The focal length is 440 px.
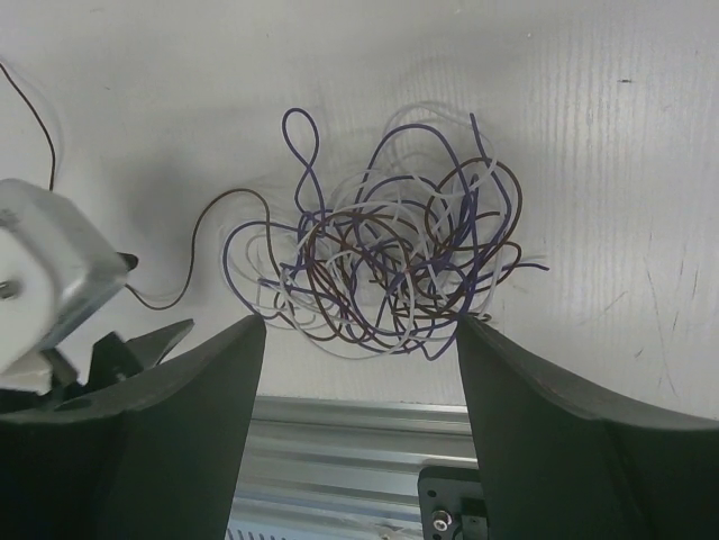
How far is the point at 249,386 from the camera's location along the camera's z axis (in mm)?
130

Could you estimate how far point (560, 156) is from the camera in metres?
0.227

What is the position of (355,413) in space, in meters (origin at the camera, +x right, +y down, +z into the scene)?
(-0.009, 0.104, 0.315)

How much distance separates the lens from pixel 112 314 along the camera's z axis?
0.347 meters

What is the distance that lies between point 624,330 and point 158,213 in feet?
1.000

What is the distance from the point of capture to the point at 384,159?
0.252 metres

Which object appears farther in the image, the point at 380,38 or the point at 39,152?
the point at 39,152

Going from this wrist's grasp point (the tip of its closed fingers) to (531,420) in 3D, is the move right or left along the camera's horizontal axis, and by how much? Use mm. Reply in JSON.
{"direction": "right", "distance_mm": 33}

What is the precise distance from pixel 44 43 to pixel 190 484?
332 mm

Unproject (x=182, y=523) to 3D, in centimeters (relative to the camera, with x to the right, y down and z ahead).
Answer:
(-3.6, 5.0, 8.4)

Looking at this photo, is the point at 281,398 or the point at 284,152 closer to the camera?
the point at 284,152

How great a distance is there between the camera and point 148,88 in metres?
0.278

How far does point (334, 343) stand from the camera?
300 mm

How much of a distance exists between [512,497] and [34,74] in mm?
379

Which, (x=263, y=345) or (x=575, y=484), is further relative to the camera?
(x=263, y=345)

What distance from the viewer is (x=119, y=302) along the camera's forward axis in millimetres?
340

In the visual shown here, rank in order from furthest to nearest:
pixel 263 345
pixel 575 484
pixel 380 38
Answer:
pixel 380 38
pixel 263 345
pixel 575 484

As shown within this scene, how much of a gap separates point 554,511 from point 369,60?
0.229 meters

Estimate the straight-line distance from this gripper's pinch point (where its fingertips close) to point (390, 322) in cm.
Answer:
13.6

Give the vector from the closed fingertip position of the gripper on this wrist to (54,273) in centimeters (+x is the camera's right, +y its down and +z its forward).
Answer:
(-10.8, -1.6, 0.1)

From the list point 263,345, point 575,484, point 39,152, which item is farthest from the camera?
point 39,152

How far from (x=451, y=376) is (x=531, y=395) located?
209mm

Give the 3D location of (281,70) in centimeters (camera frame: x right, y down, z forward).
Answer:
(-5.0, -11.5, 25.3)

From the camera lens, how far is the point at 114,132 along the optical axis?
29.5 cm

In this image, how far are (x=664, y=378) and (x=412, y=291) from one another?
14.9 centimetres

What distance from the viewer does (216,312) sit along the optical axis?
319 mm

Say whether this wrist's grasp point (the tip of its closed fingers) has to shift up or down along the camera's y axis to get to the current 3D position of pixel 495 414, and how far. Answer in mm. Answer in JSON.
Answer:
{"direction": "down", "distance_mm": 18}
